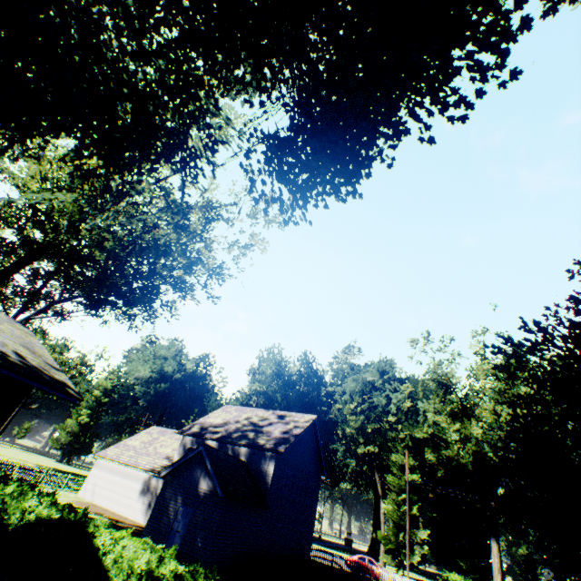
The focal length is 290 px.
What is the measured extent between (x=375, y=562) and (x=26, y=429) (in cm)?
8663

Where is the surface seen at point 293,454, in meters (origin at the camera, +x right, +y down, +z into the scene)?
(0.27, 14.05, 24.91)

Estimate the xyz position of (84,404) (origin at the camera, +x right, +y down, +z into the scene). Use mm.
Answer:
(-54103, 29978, 76438)

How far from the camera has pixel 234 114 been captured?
1343 centimetres

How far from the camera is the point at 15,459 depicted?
1775 inches

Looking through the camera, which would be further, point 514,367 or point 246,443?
point 246,443

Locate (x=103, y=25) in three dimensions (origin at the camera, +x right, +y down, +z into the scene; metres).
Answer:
(-5.26, -7.42, 8.15)

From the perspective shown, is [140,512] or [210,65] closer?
[210,65]

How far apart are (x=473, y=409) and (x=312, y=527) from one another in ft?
60.9

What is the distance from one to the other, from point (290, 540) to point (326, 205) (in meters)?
26.5

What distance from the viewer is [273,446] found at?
23125mm

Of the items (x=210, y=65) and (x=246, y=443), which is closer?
(x=210, y=65)

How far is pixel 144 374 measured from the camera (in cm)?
7056

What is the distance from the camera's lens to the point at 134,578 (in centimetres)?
760

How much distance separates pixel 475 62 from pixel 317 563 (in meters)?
33.3

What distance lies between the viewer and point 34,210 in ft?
53.0

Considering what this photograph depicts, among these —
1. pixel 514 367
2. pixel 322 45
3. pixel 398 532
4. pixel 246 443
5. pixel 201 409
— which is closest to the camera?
pixel 514 367

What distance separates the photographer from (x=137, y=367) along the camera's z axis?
70.5 m

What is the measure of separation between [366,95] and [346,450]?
2638 inches

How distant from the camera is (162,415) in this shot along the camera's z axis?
75938 mm

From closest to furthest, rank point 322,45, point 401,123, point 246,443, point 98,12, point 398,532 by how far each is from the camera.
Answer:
1. point 322,45
2. point 98,12
3. point 401,123
4. point 246,443
5. point 398,532

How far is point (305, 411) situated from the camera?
6291 centimetres

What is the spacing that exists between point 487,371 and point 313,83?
25719mm
